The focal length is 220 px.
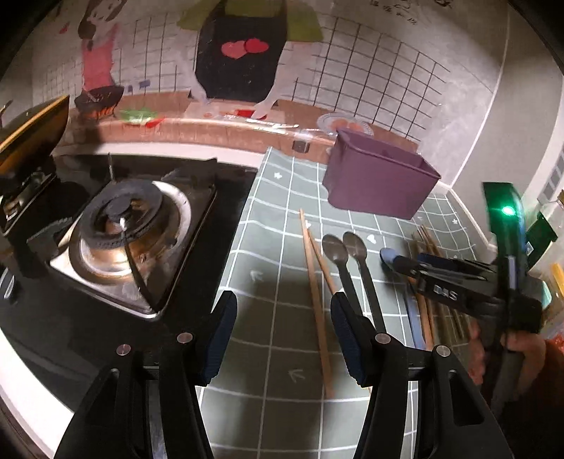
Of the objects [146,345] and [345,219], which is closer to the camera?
[146,345]

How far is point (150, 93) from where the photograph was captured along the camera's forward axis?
325 mm

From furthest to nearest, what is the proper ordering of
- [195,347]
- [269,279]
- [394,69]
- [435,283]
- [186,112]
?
[186,112], [394,69], [269,279], [435,283], [195,347]

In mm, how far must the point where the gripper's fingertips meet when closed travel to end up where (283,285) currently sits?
103

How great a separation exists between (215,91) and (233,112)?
0.196ft

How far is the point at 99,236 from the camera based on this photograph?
184 mm

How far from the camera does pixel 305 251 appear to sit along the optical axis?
26.9cm

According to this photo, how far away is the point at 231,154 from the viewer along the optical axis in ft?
1.300

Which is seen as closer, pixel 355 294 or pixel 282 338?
pixel 282 338

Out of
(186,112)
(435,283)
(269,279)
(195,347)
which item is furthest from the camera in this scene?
(186,112)

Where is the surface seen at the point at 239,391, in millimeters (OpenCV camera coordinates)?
(-37, 129, 147)

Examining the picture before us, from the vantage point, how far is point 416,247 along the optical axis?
1.040 feet

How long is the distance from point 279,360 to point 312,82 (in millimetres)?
418

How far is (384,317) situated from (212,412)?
0.682 feet

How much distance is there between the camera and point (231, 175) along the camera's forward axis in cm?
34.1

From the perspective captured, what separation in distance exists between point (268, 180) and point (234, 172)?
0.063 meters

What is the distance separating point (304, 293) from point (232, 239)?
0.106 m

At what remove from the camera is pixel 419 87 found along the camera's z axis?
0.907ft

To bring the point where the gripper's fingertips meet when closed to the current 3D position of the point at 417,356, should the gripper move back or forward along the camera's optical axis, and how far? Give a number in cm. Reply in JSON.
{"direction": "back", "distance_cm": 6.9}

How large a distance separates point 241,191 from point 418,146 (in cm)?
37.8

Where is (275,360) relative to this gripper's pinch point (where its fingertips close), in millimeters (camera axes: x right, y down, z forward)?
(-6, 76, 44)

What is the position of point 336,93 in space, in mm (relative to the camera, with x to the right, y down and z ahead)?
(98, -265, 324)

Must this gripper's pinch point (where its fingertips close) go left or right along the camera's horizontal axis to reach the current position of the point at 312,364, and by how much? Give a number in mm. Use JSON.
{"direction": "right", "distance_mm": 28}

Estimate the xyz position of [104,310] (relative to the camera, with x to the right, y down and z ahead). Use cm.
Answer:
(-18.7, 7.5, 16.1)

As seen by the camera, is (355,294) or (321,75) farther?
(321,75)

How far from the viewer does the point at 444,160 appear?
14.83 inches

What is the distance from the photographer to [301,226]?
0.973 feet
